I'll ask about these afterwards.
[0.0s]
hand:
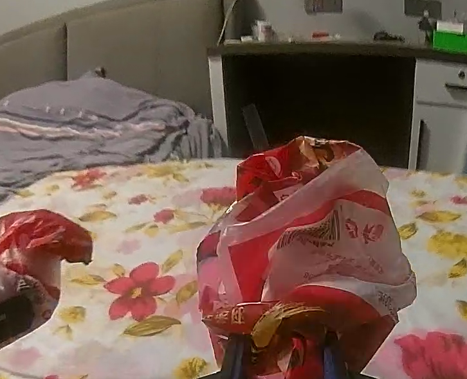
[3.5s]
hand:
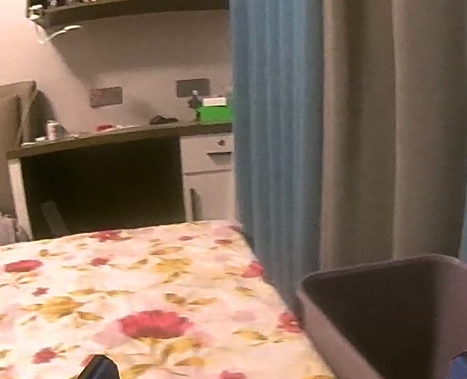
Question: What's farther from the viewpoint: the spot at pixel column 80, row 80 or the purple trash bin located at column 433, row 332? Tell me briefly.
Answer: Looks like the spot at pixel column 80, row 80.

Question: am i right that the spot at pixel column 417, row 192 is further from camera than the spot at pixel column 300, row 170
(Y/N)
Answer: N

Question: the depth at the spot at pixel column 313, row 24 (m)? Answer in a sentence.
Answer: It's about 0.64 m away.

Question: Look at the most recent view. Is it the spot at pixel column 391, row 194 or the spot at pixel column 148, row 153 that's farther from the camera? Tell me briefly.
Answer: Looks like the spot at pixel column 148, row 153.

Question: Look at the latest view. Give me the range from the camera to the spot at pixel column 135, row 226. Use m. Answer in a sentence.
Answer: I'd estimate 1.77 m.

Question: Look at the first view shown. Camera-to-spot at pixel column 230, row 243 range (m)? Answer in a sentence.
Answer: It's about 0.13 m away.

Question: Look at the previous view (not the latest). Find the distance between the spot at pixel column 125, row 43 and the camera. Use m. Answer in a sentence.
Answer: It's roughly 1.77 m from the lens.

